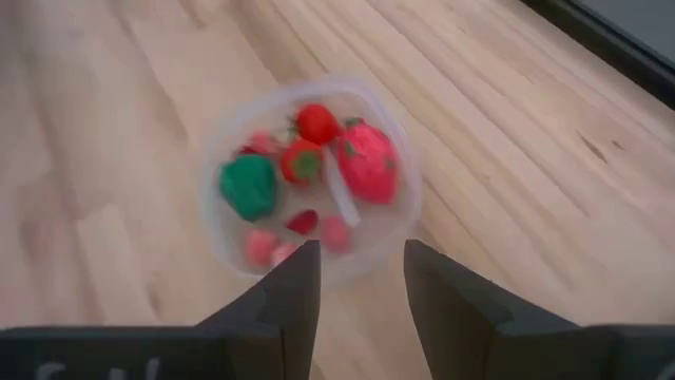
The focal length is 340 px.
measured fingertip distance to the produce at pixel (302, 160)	0.18 metres
